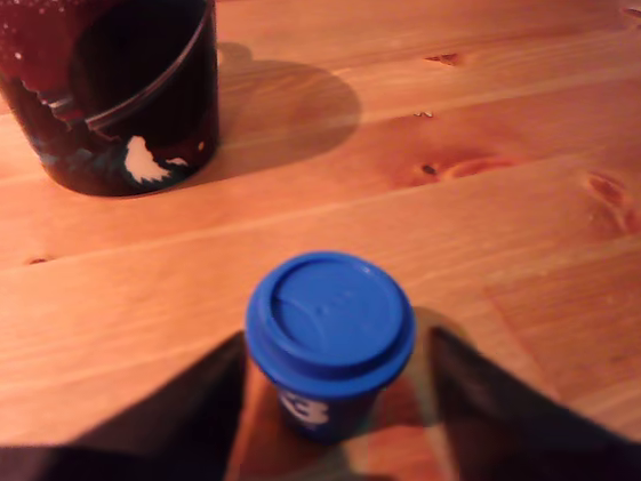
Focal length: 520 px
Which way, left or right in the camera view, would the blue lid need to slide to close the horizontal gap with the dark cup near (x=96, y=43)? left
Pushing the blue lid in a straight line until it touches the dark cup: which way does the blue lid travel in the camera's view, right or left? left
